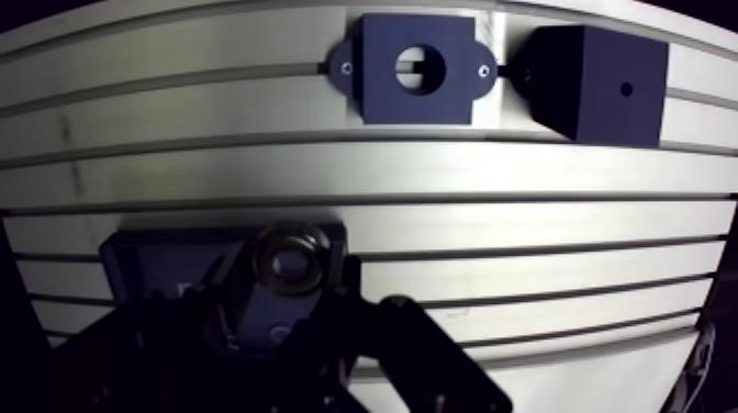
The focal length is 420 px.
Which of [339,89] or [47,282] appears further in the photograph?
[47,282]

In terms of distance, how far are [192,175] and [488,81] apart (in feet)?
0.765

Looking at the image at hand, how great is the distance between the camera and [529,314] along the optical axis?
14.76 inches

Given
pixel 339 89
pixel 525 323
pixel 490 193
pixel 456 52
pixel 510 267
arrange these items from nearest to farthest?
pixel 456 52 → pixel 339 89 → pixel 490 193 → pixel 510 267 → pixel 525 323

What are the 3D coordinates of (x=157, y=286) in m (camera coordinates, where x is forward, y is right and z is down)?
(0.341, -0.185, 0.061)

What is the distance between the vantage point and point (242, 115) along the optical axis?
0.294 m

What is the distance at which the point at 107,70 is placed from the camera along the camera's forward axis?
0.272m

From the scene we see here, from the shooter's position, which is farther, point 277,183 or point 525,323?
point 525,323

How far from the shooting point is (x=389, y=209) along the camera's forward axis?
0.327m

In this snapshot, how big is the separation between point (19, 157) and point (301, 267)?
329mm

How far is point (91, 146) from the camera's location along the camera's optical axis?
0.966 ft

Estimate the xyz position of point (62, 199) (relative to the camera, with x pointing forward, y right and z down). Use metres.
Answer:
(0.312, -0.276, -0.017)

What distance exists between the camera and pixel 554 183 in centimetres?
32.2

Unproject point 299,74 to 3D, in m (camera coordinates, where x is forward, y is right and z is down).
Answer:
(0.288, -0.047, -0.103)

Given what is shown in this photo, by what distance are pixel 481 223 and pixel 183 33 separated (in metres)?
0.276

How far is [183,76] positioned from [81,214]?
0.162 metres

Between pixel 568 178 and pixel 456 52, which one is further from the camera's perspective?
pixel 568 178

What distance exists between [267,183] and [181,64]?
114mm

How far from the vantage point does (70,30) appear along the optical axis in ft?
0.838

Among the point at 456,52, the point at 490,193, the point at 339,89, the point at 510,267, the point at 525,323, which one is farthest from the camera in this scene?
the point at 525,323

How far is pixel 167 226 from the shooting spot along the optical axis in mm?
327

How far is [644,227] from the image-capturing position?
0.342 m

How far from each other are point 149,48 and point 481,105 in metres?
0.254
